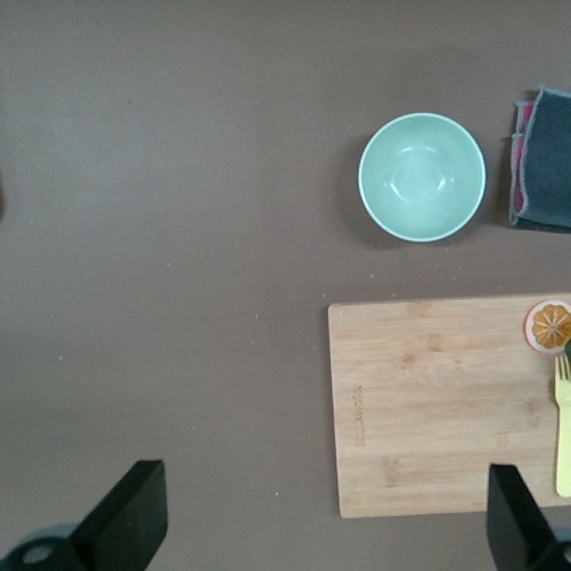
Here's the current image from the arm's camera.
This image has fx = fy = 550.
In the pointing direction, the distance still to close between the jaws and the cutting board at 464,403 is 41.1 centimeters.
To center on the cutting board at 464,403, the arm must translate right.
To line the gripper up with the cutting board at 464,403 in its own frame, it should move 11.8 centimeters to the right and 12.3 centimeters down.
